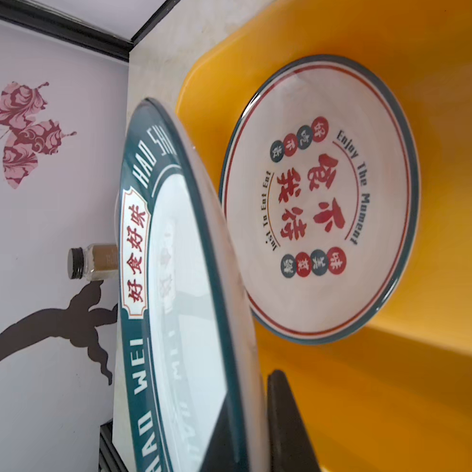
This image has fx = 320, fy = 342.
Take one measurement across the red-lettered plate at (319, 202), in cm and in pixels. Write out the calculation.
Physical size ~ 18.3 cm
Edges: (288, 65), (358, 328)
Size in the image = sqrt((358 - 288)**2 + (328 - 65)**2) = 272 px
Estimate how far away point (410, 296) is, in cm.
19.6
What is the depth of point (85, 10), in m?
0.58
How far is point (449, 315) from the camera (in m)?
0.18
